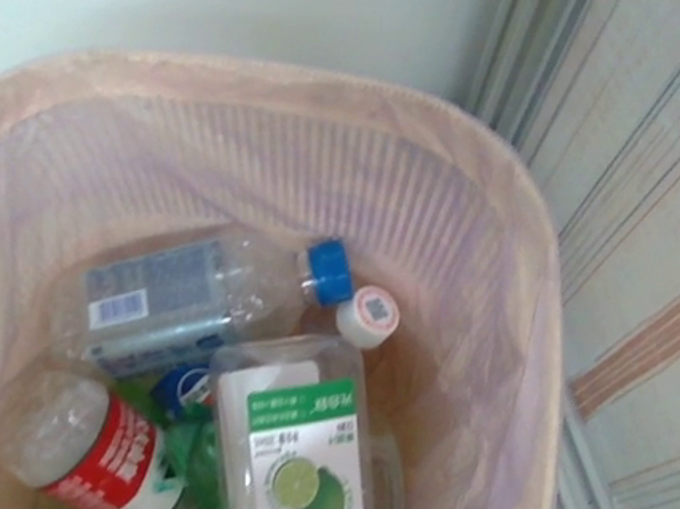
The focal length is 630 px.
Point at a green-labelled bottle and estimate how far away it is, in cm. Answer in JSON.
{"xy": [296, 501], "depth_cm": 27.6}
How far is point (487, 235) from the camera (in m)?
0.237
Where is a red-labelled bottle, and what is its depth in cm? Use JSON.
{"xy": [104, 453], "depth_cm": 30.8}
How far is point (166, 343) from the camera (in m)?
0.314
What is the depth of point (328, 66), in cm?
56.9
